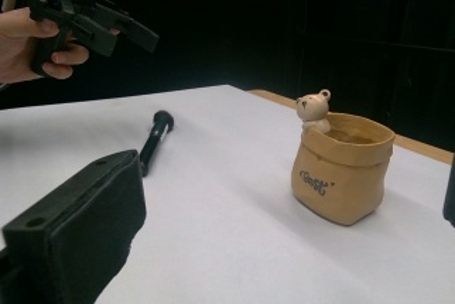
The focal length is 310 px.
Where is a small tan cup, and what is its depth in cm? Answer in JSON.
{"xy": [344, 156], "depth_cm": 23.9}
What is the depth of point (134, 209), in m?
0.080
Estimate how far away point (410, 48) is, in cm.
111.2
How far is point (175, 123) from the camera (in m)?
0.478
